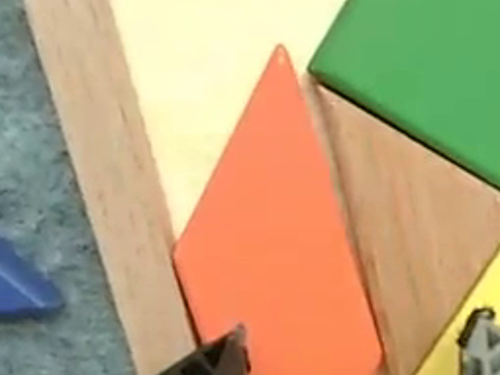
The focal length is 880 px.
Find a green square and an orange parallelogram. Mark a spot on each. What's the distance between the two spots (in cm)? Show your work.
Green square: pixel (477, 10), depth ≈ 12.4 cm
Orange parallelogram: pixel (279, 267), depth ≈ 13.2 cm
Gap in the image plane ≈ 4.6 cm
Depth gap = 13.2 - 12.4 = 0.8 cm
Straight-line distance = √(gap in the image plane² + depth gap²) = √(4.6² + 0.8²) = 4.7 cm
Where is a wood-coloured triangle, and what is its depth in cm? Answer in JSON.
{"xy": [416, 230], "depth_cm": 13.1}
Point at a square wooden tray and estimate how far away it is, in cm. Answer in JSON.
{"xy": [44, 10], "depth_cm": 12.3}
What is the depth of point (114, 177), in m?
0.128
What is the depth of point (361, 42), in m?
0.124
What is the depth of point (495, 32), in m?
0.124
